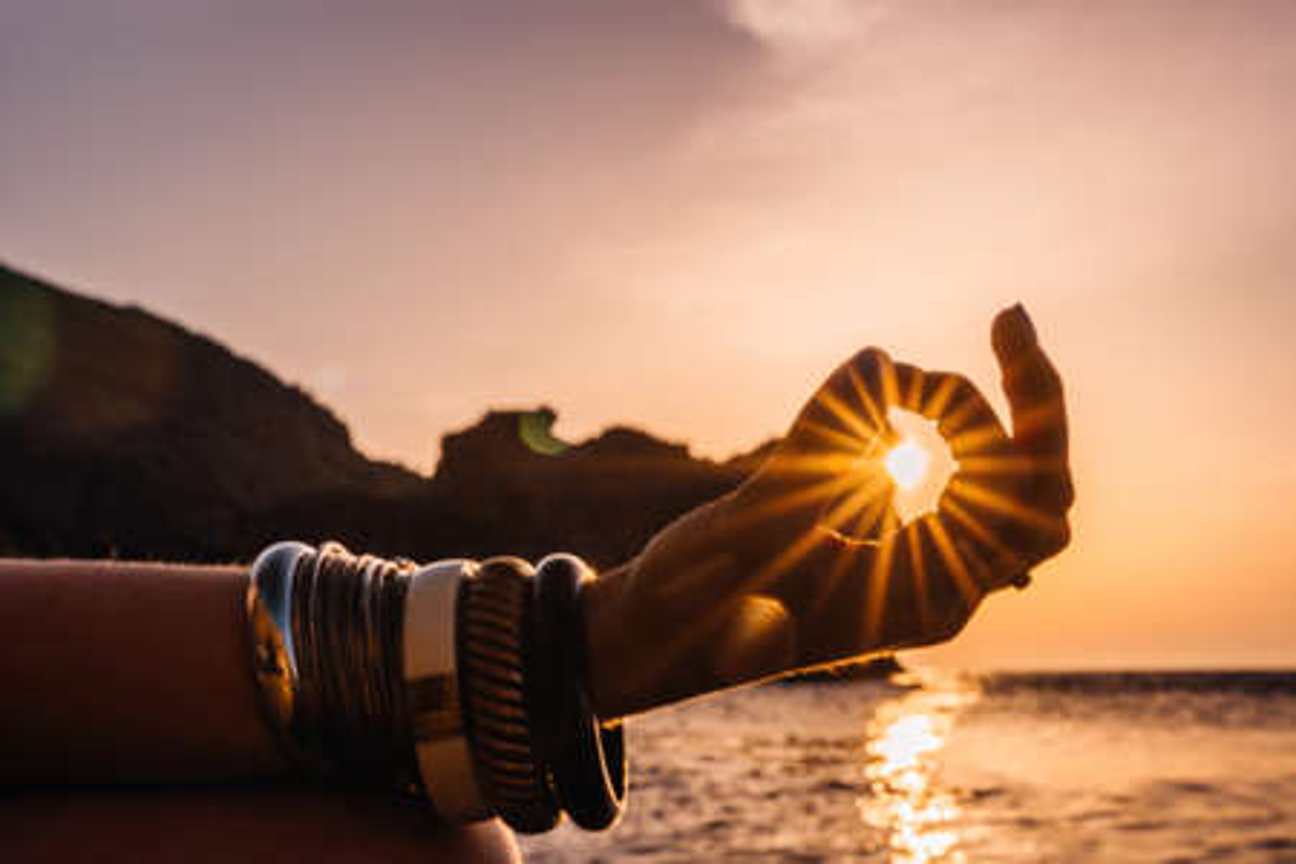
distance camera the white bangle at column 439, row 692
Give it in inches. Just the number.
17.5
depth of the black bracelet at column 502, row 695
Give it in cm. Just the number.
44.6
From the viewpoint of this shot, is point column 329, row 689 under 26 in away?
yes
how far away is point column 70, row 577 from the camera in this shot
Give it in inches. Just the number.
17.8
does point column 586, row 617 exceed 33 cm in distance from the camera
yes
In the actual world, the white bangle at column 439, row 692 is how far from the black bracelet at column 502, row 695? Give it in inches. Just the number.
0.7
